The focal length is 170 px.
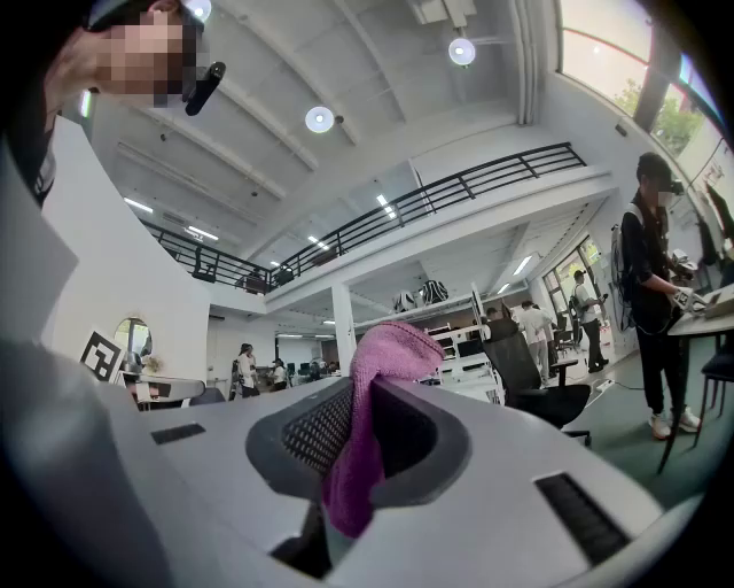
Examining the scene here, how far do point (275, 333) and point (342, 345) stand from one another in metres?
3.64

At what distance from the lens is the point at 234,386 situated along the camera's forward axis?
141.59 inches

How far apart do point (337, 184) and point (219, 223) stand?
503.7 centimetres

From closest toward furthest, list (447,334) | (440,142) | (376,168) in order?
(447,334) < (440,142) < (376,168)

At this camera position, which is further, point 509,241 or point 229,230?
point 229,230

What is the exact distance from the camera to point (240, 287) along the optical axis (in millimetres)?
3987

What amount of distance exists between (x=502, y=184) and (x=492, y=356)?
2749 mm

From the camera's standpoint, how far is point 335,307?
296.5 cm

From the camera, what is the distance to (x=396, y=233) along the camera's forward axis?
255.9cm

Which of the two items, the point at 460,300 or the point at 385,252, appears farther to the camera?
the point at 385,252

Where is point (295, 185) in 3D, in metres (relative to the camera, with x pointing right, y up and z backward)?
(-2.266, 3.438, -4.875)

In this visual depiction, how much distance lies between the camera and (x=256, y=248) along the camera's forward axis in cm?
562.0

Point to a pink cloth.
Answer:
(361, 432)

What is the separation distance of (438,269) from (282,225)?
4.65 meters

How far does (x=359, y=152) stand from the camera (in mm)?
3858

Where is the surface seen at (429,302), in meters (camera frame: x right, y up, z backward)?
(0.880, -0.152, -2.285)

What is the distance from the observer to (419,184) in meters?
4.23

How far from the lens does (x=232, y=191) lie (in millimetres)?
4296
